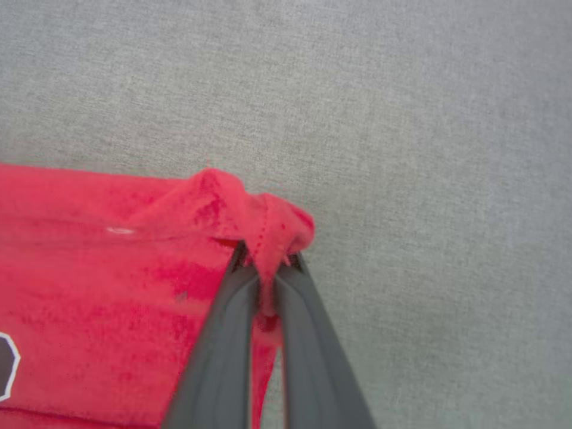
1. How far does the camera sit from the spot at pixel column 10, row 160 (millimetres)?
166 mm
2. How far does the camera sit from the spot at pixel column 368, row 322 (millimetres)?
173 mm
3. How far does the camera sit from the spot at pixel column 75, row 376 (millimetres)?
152 mm
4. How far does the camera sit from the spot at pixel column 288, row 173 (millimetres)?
183 mm
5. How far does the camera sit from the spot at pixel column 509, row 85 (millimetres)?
219 mm
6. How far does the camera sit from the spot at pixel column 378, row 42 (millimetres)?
213 mm
